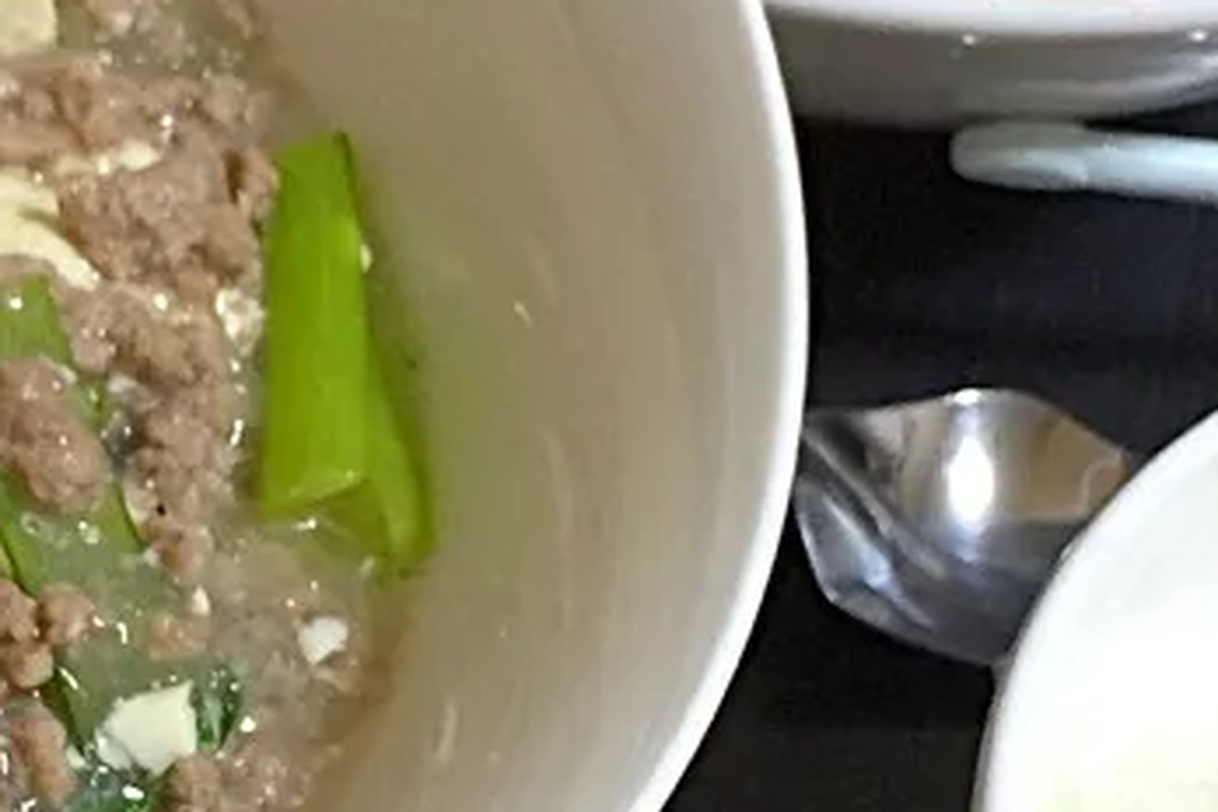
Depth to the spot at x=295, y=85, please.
Its depth is about 44.7 centimetres.

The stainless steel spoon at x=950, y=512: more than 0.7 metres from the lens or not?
no

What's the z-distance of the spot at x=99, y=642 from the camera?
Depth: 41.7 centimetres.

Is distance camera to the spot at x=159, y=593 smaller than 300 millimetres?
no

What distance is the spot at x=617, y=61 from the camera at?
Roughly 40.3 centimetres.

